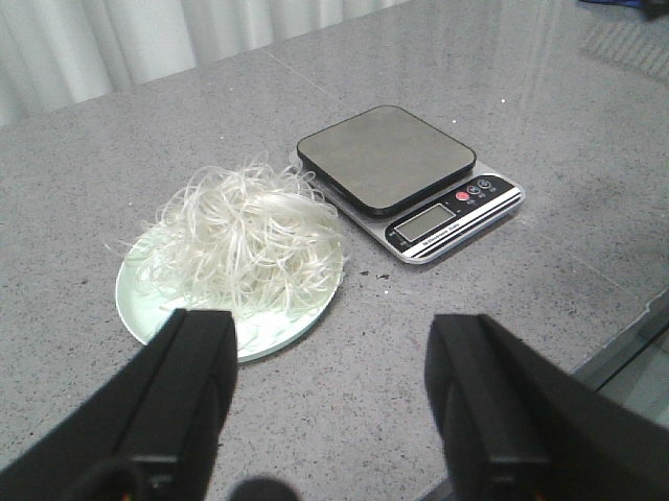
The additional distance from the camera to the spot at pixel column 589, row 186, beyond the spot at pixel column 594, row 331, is 12.6 cm.
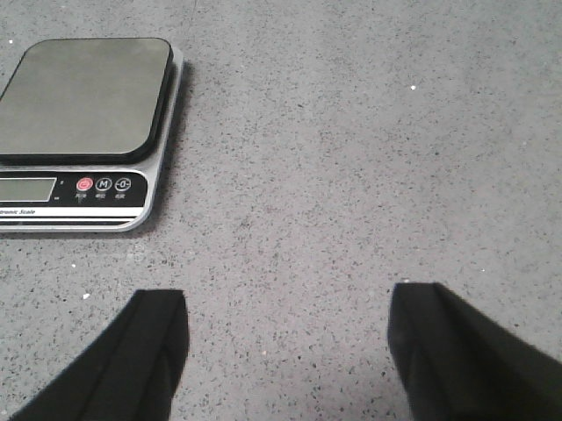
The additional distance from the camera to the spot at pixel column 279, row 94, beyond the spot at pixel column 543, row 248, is 10.0 cm.
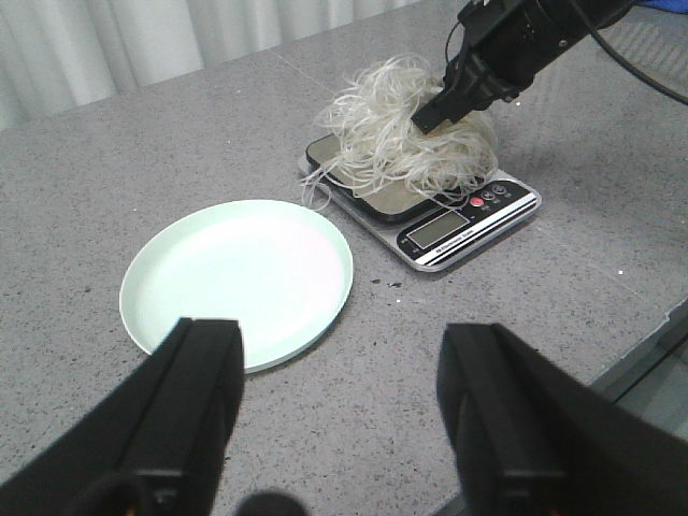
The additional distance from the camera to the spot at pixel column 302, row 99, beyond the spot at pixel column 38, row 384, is 29.8 cm.
